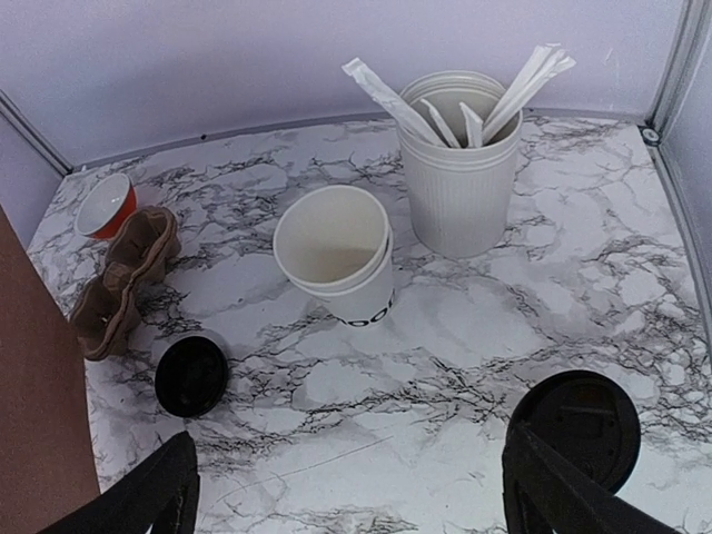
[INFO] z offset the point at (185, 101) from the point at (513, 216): 17.2 centimeters
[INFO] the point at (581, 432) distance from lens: 17.7 centimeters
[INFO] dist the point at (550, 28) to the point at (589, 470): 47.4 centimeters
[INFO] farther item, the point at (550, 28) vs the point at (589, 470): the point at (550, 28)
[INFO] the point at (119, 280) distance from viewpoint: 41.3 centimeters
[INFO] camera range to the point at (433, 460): 29.6 centimeters
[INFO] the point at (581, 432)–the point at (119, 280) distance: 48.0 centimeters
